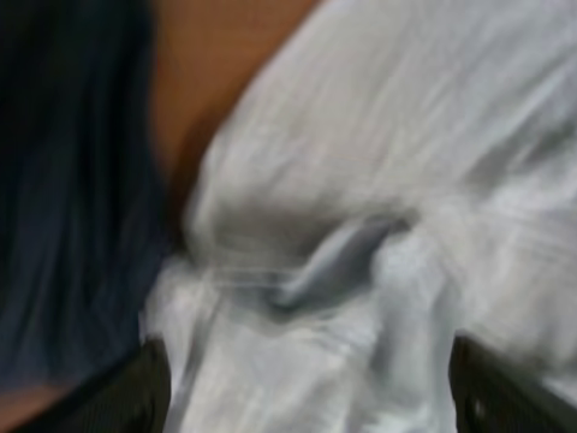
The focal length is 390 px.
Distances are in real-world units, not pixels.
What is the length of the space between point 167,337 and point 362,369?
0.110 meters

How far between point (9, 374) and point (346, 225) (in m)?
0.180

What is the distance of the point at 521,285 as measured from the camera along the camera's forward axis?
0.775ft

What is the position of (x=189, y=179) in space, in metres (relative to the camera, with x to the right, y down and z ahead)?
(-0.055, -0.020, 0.222)

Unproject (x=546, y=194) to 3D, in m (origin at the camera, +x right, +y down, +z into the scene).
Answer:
(0.166, -0.014, 0.239)

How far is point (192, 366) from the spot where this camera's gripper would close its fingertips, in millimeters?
129

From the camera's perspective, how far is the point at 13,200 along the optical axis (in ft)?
0.565

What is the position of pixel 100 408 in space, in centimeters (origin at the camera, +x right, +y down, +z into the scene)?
(-3.2, 3.3, 6.8)

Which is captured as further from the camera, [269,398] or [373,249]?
[373,249]

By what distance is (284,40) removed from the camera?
22.8 cm

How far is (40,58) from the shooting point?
0.191 m

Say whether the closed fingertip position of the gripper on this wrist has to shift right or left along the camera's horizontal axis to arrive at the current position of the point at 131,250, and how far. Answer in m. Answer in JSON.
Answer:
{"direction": "left", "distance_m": 0.076}

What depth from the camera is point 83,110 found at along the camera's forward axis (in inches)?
7.28

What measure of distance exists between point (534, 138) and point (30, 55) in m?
0.285

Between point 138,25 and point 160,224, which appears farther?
point 138,25

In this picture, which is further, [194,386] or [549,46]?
[549,46]

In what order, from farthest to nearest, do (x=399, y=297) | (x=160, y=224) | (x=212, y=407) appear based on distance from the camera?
(x=399, y=297) > (x=212, y=407) > (x=160, y=224)

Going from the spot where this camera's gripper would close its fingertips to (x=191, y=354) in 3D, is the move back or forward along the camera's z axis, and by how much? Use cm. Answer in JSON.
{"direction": "forward", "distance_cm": 10.9}

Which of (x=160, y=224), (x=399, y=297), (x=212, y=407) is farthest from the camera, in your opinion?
(x=399, y=297)

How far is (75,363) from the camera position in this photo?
0.188 metres

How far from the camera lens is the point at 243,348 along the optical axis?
206mm

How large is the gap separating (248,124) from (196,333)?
11.7 cm

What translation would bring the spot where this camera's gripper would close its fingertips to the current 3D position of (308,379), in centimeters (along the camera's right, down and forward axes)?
(0.6, 5.2, 11.1)

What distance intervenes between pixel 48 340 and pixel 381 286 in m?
0.171

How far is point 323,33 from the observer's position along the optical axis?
0.230 m

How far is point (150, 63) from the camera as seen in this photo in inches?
8.06

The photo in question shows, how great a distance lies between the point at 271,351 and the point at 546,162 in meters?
0.207
